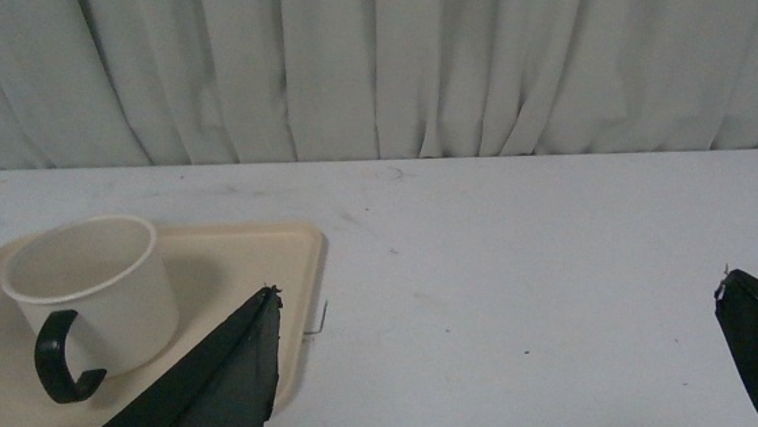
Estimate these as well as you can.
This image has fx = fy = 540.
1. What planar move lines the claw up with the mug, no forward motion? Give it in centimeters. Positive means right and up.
(-22.7, -17.1)
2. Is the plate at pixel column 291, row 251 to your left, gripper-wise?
Yes.
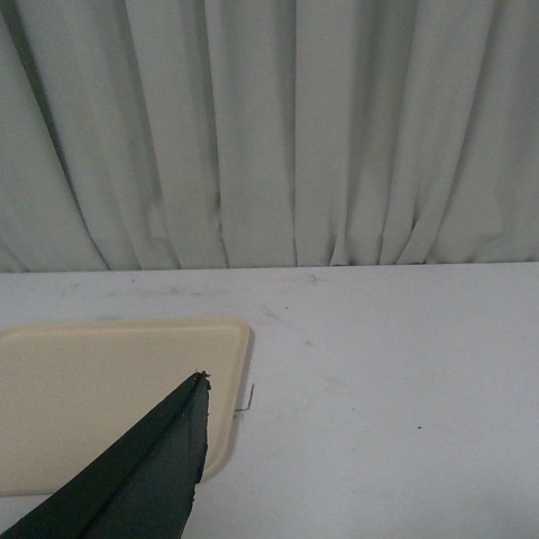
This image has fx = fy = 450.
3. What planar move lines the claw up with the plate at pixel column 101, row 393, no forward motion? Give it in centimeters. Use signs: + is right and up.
(-24.7, -26.0)
